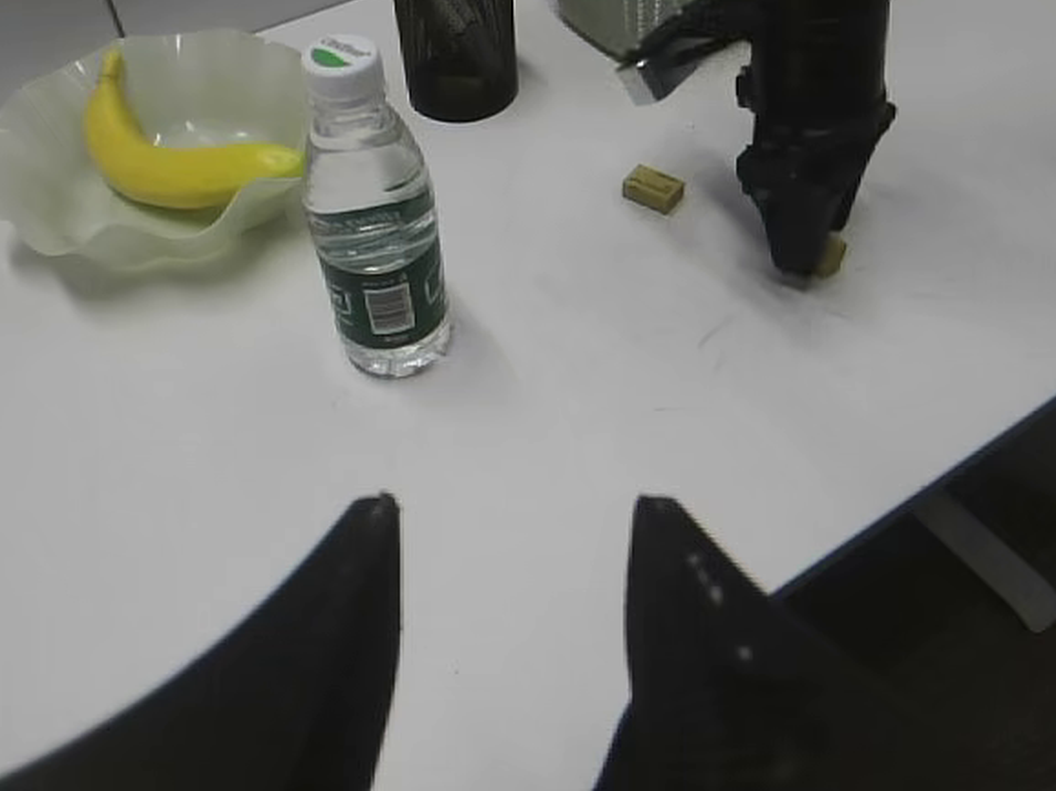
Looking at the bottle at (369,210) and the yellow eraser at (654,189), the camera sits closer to the bottle.
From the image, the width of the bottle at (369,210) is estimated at 5.3 cm.
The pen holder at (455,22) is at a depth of 55.3 cm.
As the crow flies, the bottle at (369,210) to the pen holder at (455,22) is 22.8 cm.
